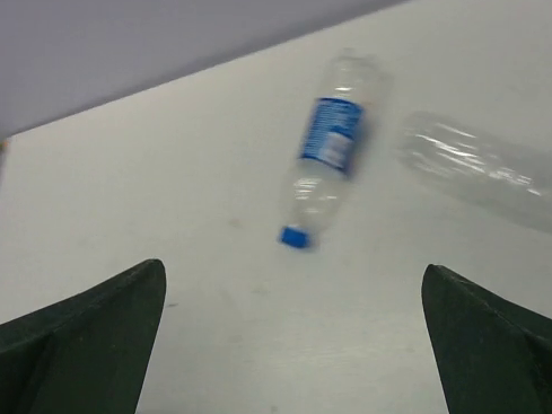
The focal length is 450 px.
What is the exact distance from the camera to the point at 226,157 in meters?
0.599

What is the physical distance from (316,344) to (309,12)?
0.425 metres

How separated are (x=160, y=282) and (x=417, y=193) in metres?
0.372

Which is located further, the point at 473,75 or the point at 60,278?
the point at 60,278

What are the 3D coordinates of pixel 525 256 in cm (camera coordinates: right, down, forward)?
(23.3, 4.6, 39.9)

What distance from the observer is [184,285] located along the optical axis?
558 mm

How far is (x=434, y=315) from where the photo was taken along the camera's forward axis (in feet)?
0.437

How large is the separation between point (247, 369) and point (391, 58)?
1.322ft

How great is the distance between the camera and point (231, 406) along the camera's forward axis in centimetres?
47.6

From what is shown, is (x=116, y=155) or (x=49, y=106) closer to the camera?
(x=116, y=155)

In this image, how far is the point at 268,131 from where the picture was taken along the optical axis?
1.916 ft

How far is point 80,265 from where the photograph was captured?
2.126ft

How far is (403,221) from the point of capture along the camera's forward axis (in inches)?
18.23

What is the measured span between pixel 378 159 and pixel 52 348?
1.484ft

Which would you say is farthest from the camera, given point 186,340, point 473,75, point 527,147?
point 186,340

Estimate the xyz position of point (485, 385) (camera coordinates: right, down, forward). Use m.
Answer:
(0.047, 0.040, 0.096)

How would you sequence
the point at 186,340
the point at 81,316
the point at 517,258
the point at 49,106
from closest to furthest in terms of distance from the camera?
the point at 81,316 → the point at 517,258 → the point at 186,340 → the point at 49,106

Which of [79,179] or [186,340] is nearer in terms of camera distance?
[186,340]

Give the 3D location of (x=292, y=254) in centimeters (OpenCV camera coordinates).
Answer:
(2.0, 5.4, 50.7)

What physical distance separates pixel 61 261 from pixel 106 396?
0.627m

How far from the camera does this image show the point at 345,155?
487 millimetres

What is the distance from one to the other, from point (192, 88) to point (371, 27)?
0.274 m

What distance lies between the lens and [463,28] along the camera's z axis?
0.510m
